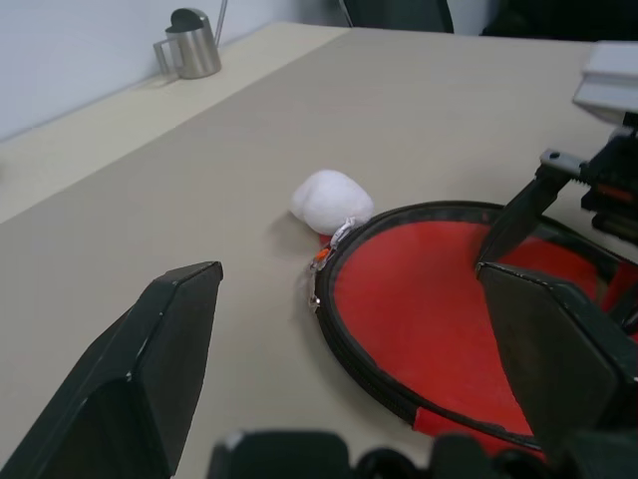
### Which is the closer of the two, the spot at pixel (503, 293) or the spot at pixel (475, 216)?
a: the spot at pixel (475, 216) b: the spot at pixel (503, 293)
b

### What's the camera depth reading for the spot at pixel (23, 206)?
a: 39.7 centimetres b: 26.2 centimetres
a

### Which one is less deep in the scene, the spot at pixel (575, 291) or the spot at pixel (179, 135)?
a: the spot at pixel (179, 135) b: the spot at pixel (575, 291)
b

